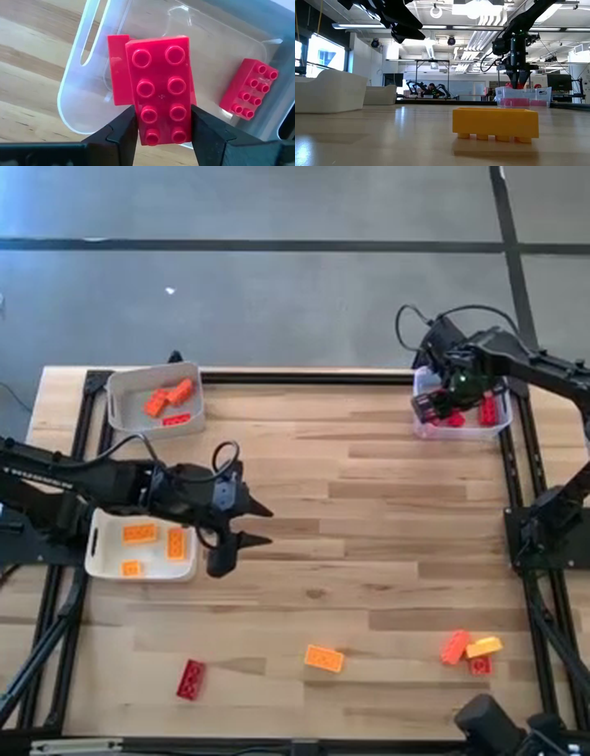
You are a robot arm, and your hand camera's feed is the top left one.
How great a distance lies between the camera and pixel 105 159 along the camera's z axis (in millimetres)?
45

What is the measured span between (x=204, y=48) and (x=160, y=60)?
4.84 inches

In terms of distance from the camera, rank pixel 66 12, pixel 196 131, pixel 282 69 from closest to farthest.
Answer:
pixel 196 131, pixel 66 12, pixel 282 69

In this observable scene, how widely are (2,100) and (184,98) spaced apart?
0.203 metres

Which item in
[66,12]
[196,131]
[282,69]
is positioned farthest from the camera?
[282,69]

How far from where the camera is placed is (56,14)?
160mm

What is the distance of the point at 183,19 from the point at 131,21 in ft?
0.190

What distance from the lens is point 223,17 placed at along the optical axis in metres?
0.174

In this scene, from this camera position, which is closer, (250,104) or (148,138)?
(148,138)

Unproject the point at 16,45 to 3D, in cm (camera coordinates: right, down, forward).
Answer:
(-13.8, -4.0, 16.3)

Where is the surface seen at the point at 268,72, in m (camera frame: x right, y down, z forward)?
(0.134, -0.012, 0.168)

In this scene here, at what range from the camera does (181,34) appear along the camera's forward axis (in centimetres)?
17.5

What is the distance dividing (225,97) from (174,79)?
0.141 meters

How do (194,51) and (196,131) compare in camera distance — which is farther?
(194,51)

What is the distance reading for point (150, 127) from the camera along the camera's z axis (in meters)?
0.089

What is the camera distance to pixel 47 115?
0.182 metres

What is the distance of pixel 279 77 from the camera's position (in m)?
0.184

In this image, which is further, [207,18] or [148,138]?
[207,18]

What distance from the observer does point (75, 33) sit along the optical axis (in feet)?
0.544

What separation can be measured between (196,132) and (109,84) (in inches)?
4.79

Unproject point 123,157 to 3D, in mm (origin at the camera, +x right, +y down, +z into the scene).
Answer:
(-10, 31, 64)

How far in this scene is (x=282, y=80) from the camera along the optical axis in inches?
7.17

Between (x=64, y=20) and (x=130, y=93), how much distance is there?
0.348 ft
